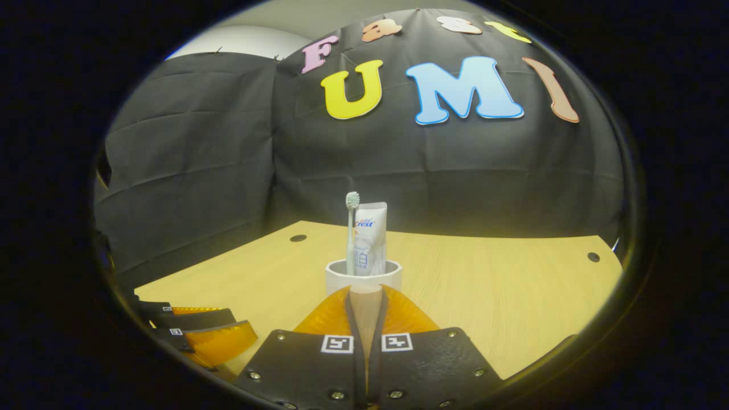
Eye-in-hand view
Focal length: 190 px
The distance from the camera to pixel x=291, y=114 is 78.3cm.
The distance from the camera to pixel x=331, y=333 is 7.5cm.
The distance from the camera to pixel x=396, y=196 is 62.7cm.
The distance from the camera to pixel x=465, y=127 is 44.7cm.
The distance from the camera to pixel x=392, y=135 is 58.7cm.
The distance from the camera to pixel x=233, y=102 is 71.0cm.
